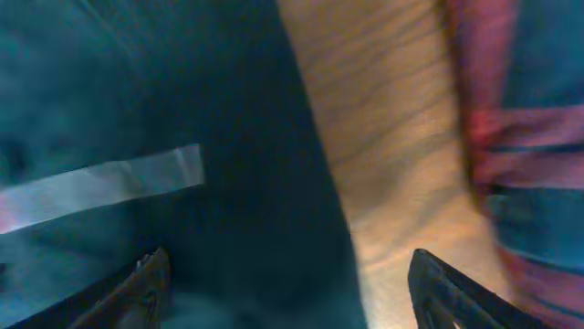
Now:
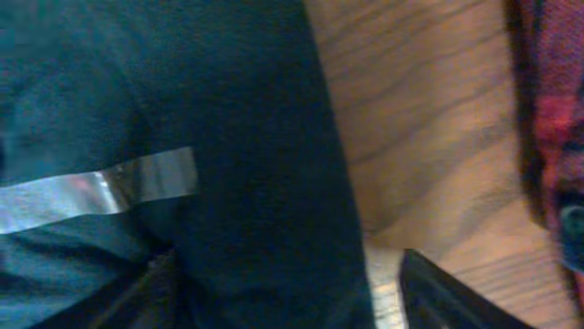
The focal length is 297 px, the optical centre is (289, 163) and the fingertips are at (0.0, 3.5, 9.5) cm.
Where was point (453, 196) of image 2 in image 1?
[410, 191]
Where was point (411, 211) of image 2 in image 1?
[378, 204]
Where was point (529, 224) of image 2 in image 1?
[470, 213]
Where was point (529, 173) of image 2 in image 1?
[468, 171]
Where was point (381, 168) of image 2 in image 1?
[354, 168]
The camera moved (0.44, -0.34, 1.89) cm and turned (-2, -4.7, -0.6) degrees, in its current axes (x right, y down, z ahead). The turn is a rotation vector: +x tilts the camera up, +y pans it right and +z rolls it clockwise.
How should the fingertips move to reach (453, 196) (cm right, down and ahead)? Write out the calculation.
Match in image 1: (410, 191)
Lens distortion: small
Corrected for the turn = (410, 191) rotated by (2, 4.7, 0.6) degrees = (439, 183)
Disparity in x = 439 - 453 = -14 px
Pixels from centre = 439 - 289 = 150 px
Depth = (focal length * move right - pixels from centre * move ahead) / disparity = (297 * 0.44 - 150 * 1.89) / (-14) = (130.68 - 283.5) / (-14) = -152.82 / (-14) = 10.9 cm
Right of the camera = (x - centre x) * depth / focal length = (453 - 289) * 10.9 / 297 = 6.0 cm
Down from the camera = (y - centre y) * depth / focal length = (196 - 163) * 10.9 / 297 = 1.2 cm
From the fingertips = (right, down, depth) - fingertips = (6.0, 1.2, 10.9) - (0.0, 3.5, 9.5) = (6.0, -2.3, 1.4) cm
Would the fingertips close on that exact spot? no
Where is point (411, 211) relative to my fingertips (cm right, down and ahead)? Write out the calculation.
Match in image 1: (378, 204)
Lens distortion: small
Corrected for the turn = (378, 204) rotated by (2, 4.7, 0.6) degrees = (404, 196)
Disparity in y = 196 - 211 = -15 px
Pixels from centre = 196 - 163 = 33 px
Depth = (focal length * move down - pixels from centre * move ahead) / disparity = (297 * (-0.34) - 33 * 1.89) / (-15) = (-100.98 - 62.37) / (-15) = -163.35 / (-15) = 10.9 cm
Right of the camera = (x - centre x) * depth / focal length = (411 - 289) * 10.9 / 297 = 4.5 cm
Down from the camera = (y - centre y) * depth / focal length = (211 - 163) * 10.9 / 297 = 1.8 cm
From the fingertips = (right, down, depth) - fingertips = (4.5, 1.8, 10.9) - (0.0, 3.5, 9.5) = (4.5, -1.7, 1.4) cm
Would the fingertips close on that exact spot? no
